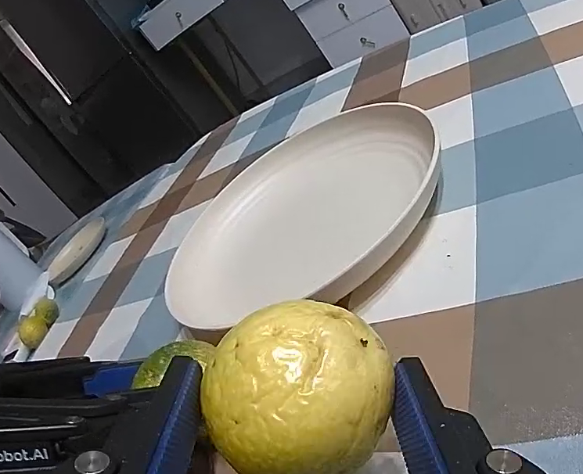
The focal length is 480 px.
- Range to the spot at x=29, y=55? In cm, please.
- 212.7 cm
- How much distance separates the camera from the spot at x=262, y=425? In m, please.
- 0.097 m
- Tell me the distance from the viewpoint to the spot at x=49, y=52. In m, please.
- 2.074 m
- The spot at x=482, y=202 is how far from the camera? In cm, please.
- 22.9 cm
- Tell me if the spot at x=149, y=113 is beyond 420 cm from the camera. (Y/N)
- N
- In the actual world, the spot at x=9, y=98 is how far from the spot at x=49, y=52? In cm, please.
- 60.2 cm
